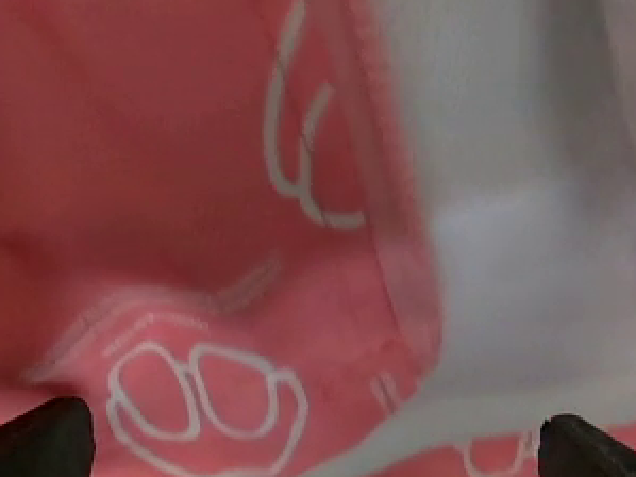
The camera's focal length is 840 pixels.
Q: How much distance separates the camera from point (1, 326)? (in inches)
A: about 5.4 in
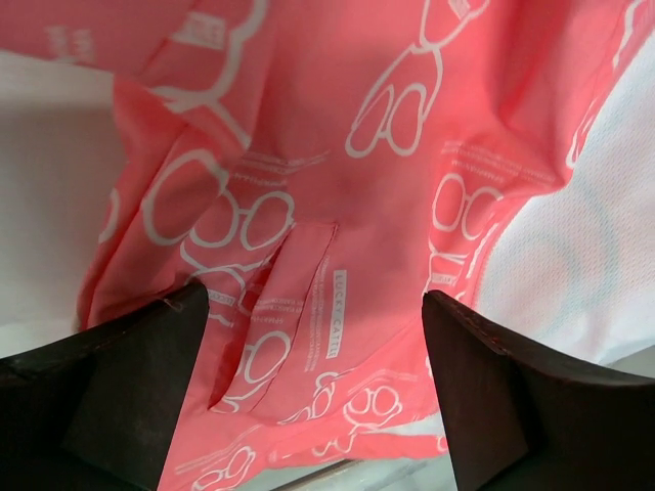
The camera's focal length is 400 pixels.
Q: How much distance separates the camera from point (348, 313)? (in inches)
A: about 6.7 in
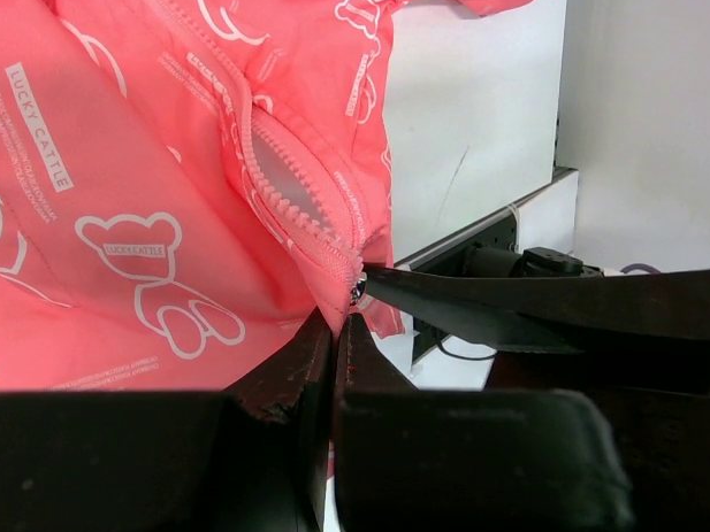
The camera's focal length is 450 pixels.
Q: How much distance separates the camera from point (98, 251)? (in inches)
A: about 7.0 in
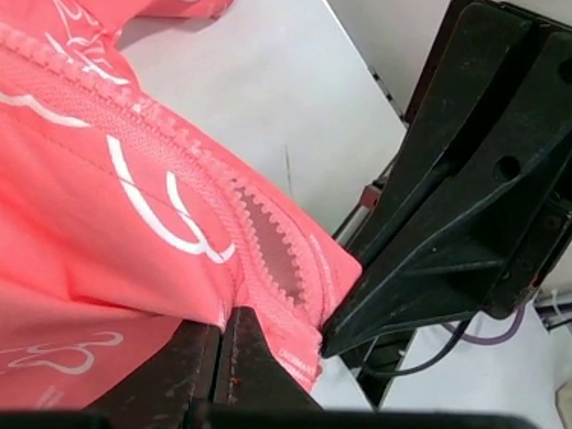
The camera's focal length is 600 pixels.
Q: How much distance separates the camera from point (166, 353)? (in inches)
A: about 4.1 in
